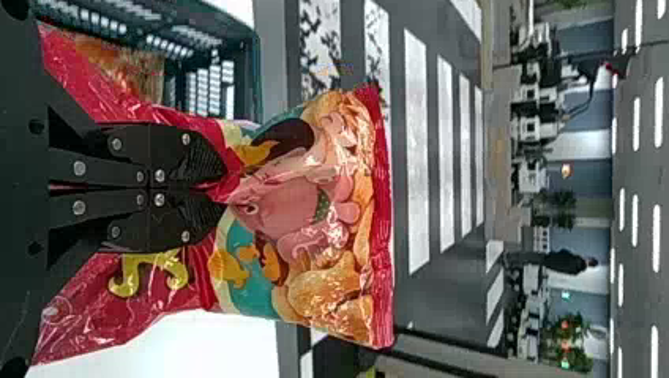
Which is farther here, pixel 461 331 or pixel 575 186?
pixel 575 186

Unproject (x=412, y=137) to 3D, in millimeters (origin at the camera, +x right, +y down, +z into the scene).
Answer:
(731, -466, 3212)

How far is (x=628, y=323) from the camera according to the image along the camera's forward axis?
8.72m

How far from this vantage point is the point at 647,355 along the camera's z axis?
688.4 centimetres

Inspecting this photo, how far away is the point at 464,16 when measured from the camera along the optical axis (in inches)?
189.64

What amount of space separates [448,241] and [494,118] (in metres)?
3.29

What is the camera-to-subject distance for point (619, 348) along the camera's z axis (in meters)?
9.65

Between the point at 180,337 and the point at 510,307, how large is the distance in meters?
9.97

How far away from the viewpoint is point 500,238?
602.3cm

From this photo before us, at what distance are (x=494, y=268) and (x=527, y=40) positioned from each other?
4717 millimetres

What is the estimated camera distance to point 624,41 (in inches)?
382.00

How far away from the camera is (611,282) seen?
38.255 feet

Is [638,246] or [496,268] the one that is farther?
[638,246]

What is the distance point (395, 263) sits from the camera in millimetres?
2913

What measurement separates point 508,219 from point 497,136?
1626 millimetres

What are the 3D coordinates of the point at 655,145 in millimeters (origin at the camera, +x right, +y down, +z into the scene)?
(6389, -833, 6755)
